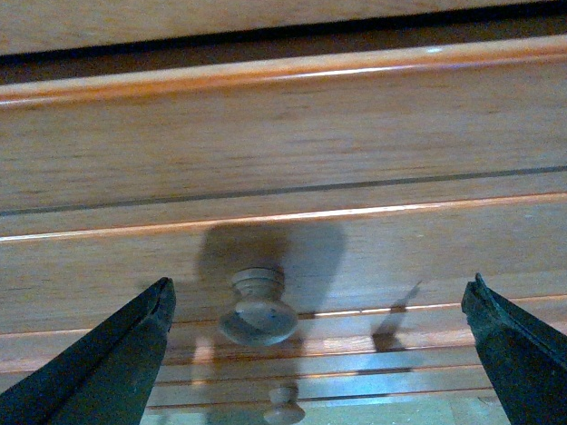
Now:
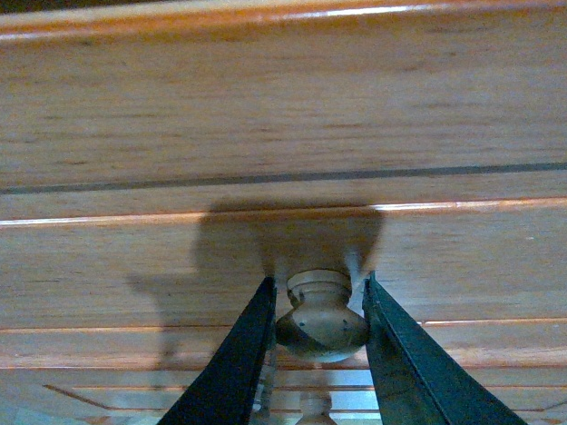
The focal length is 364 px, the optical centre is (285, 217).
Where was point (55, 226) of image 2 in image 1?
[22, 244]
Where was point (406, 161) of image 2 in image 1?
[294, 181]
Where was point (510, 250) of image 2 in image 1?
[402, 245]
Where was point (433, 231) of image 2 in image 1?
[334, 233]
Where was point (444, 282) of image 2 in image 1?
[360, 275]
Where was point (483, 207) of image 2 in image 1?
[367, 213]
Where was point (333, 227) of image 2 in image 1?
[252, 234]
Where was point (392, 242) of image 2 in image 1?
[305, 244]
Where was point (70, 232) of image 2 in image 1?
[35, 248]
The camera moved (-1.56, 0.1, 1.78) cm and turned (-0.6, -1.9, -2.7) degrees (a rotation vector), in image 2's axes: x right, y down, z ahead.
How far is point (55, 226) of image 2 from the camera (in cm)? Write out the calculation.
Same point in image 1: (22, 244)
Lens distortion: small
Without the rotation = (22, 244) rotated by (0.6, 1.9, 2.7) degrees = (39, 228)
Disparity in x = 39 - 55 = -16 px
Pixels from centre = 39 - 285 = -246 px
Depth = (focal length · move right - pixels from centre · move ahead) / disparity = (364 · (-1.56) - (-246) · 1.78) / (-16) = (-567.84 - (-437.88)) / (-16) = -129.96 / (-16) = 8.1 cm
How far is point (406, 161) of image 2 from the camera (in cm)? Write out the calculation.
Same point in image 1: (294, 181)
Lens distortion: small
Without the rotation = (294, 181) rotated by (0.6, 1.9, 2.7) degrees = (308, 178)
Disparity in x = 308 - 406 = -98 px
Pixels from centre = 308 - 285 = 23 px
Depth = (focal length · move right - pixels from centre · move ahead) / disparity = (364 · (-1.56) - 23 · 1.78) / (-98) = (-567.84 - 40.94) / (-98) = -608.78 / (-98) = 6.2 cm
